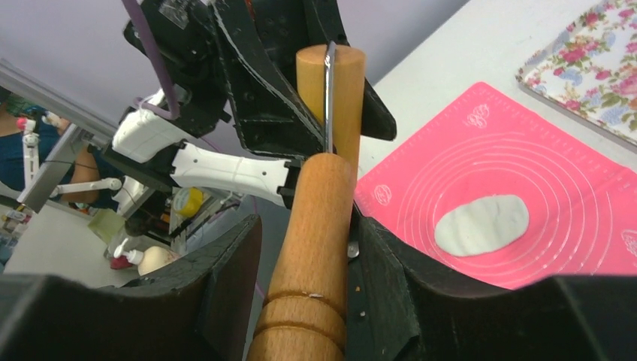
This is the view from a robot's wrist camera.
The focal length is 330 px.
Operator: Horizontally speaking, is the dough between the rolling pin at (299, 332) and the left edge of the image?
Robot: No.
Operator: If a laser pointer held at the rolling pin put its dot on the dough, in which direction across the image was it shining, right or left?
Robot: Right.
Operator: If a depth cutoff kept only the closer of the rolling pin and the dough, would the rolling pin be kept?
Robot: Yes.
